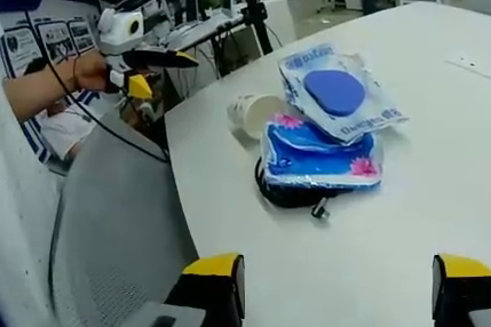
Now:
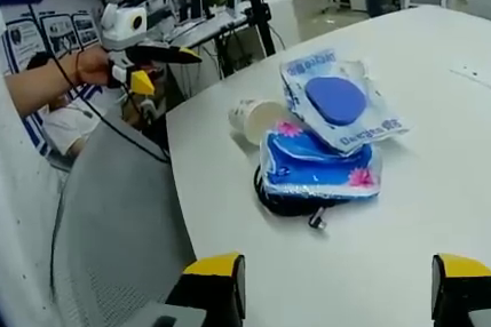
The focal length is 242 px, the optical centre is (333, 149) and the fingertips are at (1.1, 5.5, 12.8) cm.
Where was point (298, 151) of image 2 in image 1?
[299, 142]
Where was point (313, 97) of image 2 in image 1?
[311, 90]
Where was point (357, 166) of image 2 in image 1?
[359, 155]
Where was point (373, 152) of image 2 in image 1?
[375, 141]
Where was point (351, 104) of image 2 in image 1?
[351, 95]
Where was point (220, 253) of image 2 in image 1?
[219, 252]
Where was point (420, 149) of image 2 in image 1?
[419, 138]
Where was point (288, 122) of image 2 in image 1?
[288, 115]
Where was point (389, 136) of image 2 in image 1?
[389, 125]
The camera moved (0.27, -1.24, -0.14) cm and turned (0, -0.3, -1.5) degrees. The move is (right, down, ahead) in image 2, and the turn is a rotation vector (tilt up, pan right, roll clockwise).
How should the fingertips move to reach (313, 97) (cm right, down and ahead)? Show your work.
Same point in image 1: (311, 90)
Lens distortion: small
Corrected for the turn = (311, 90) rotated by (0, 0.3, 1.5) degrees = (314, 89)
Parallax in y = 89 - 97 = -8 px, too small to triangulate
Depth by eye: about 35.0 cm
Right of the camera: about -3.1 cm
Down from the camera: about -7.6 cm
From the fingertips = (right, down, depth) - fingertips = (-3.1, -7.6, 35.0) - (1.1, 5.5, 12.8) = (-4.2, -13.1, 22.2) cm
Would the fingertips close on that exact spot? no
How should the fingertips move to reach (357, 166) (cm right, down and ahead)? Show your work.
Same point in image 1: (359, 155)
Lens distortion: small
Corrected for the turn = (359, 155) rotated by (0, 0.3, 1.5) degrees = (360, 156)
Parallax in y = 156 - 166 = -10 px
Pixels from centre = 156 - 149 = 7 px
Depth = (focal length * move down - pixels from centre * move ahead) / parallax = (242 * (-1.24) - 7 * (-0.14)) / (-10) = (-300.08 - (-0.98)) / (-10) = -299.1 / (-10) = 29.9 cm
Right of the camera = (x - centre x) * depth / focal length = (357 - 333) * 29.9 / 242 = 3.0 cm
Down from the camera = (y - centre y) * depth / focal length = (166 - 149) * 29.9 / 242 = 2.1 cm
From the fingertips = (right, down, depth) - fingertips = (3.0, 2.1, 29.9) - (1.1, 5.5, 12.8) = (1.9, -3.4, 17.1) cm
Would the fingertips close on that exact spot? no
